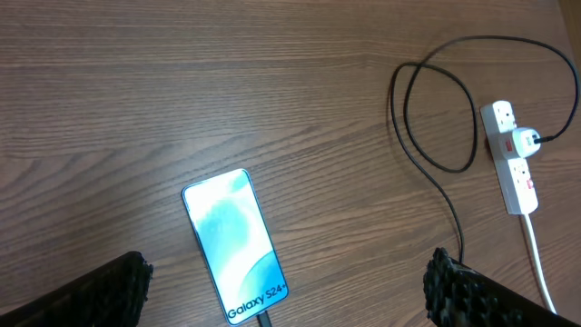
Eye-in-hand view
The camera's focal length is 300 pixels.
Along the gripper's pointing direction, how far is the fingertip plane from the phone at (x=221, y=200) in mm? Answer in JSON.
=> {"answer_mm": 202}
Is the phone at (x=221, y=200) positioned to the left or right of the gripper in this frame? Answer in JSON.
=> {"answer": "left"}
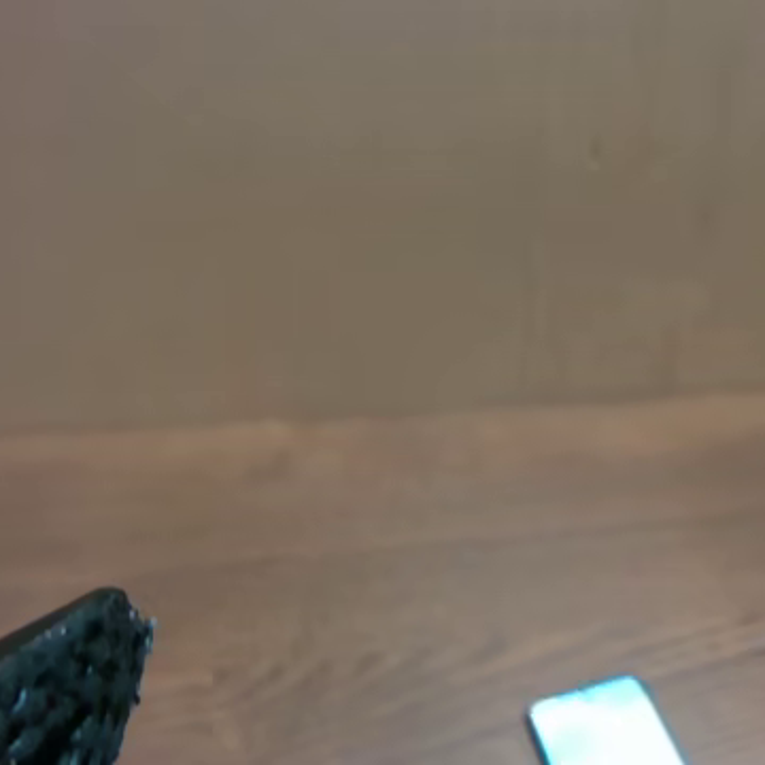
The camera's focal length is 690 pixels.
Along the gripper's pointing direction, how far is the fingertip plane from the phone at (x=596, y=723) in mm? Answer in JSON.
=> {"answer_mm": 204}
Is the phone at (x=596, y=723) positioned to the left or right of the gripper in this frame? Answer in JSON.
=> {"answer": "right"}
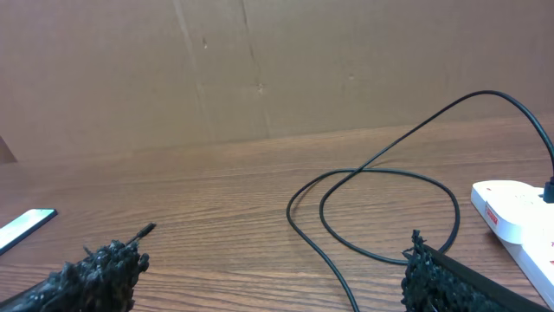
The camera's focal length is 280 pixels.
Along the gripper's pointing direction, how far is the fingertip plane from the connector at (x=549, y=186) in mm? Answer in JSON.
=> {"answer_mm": 146}
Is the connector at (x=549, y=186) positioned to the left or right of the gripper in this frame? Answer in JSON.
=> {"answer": "right"}
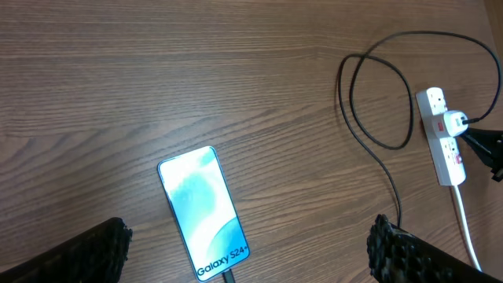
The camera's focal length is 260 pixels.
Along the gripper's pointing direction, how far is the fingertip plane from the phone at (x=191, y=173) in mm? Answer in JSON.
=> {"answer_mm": 203}
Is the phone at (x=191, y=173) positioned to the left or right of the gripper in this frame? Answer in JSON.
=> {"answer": "left"}
